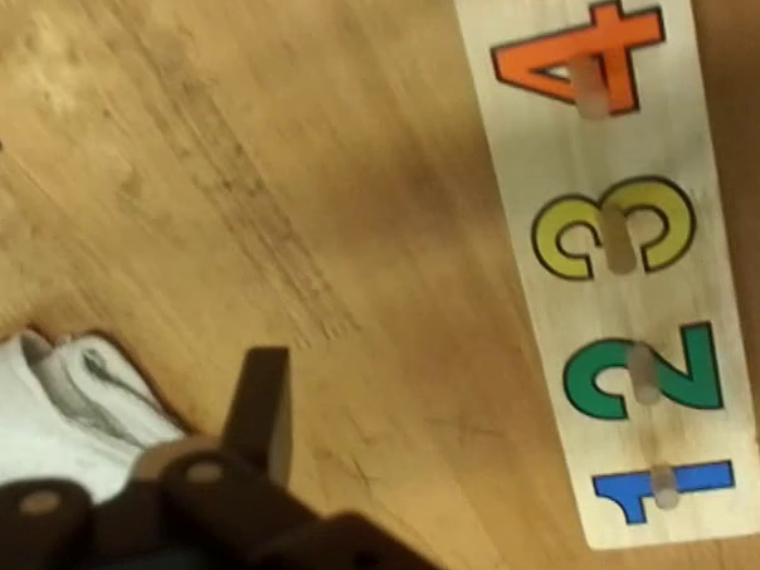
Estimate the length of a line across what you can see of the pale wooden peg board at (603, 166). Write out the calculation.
Physical size ~ 5.5 cm
Endpoints: (500, 183), (712, 149)
Size in the image = sqrt((712 - 500)**2 + (183 - 149)**2) = 215 px
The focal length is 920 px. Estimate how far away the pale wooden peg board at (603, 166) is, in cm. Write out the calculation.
Distance from the camera = focal length * physical size / size in the image = 920 * 5.5 / 215 = 23.5 cm
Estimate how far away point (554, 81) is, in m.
0.238
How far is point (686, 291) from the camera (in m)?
0.254
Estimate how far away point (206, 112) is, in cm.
25.9
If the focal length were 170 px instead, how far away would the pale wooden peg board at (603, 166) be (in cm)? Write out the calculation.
Distance from the camera = focal length * physical size / size in the image = 170 * 5.5 / 215 = 4.3 cm
